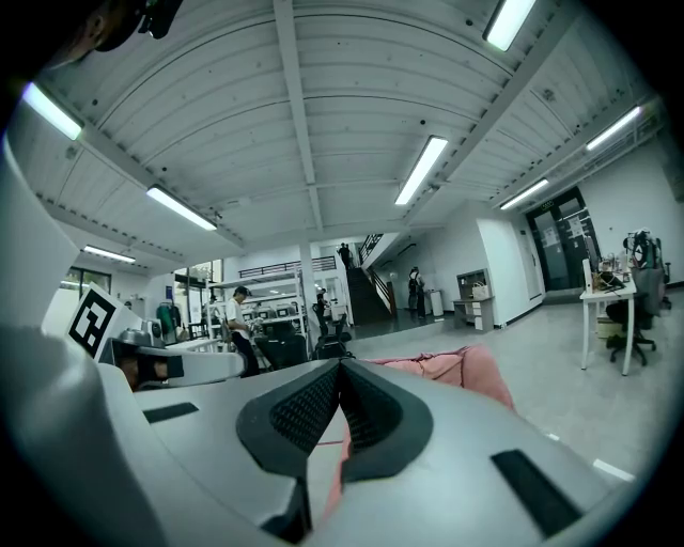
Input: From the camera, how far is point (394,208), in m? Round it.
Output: Approx. 3.13 meters
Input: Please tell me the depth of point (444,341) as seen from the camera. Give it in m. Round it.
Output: Approx. 2.80 meters
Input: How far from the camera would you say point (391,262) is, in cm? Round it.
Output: Approx. 512 centimeters
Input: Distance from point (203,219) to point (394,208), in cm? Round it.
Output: Approx. 335 centimeters
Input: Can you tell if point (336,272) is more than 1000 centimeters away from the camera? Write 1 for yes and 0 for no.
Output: 0
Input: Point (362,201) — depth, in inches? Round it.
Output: Approx. 108 inches
